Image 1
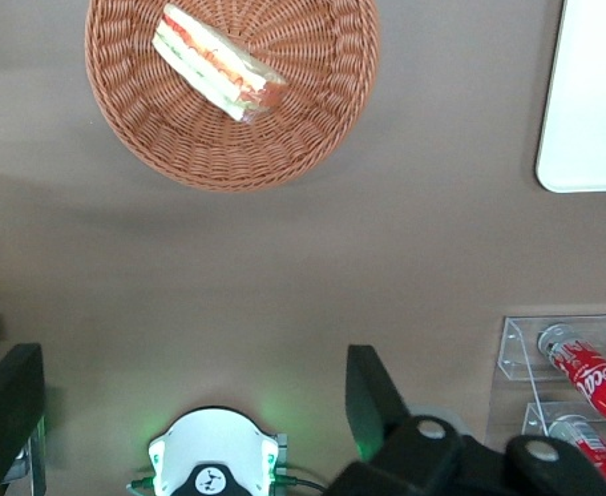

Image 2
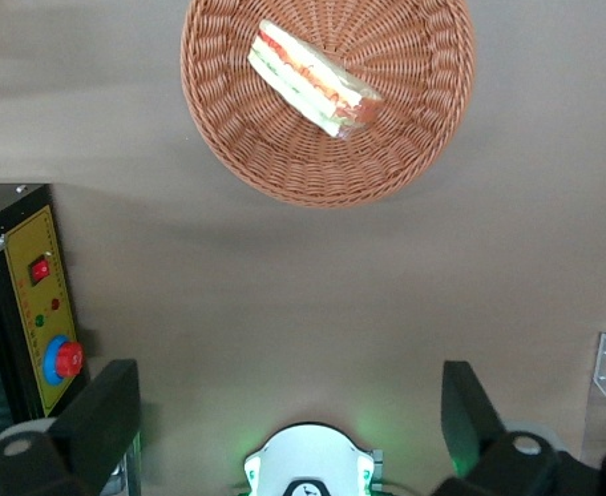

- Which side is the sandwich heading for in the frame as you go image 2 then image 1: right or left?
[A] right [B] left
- B
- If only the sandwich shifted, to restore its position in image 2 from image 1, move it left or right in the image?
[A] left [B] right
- B
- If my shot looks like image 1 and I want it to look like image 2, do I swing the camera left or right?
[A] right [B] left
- B
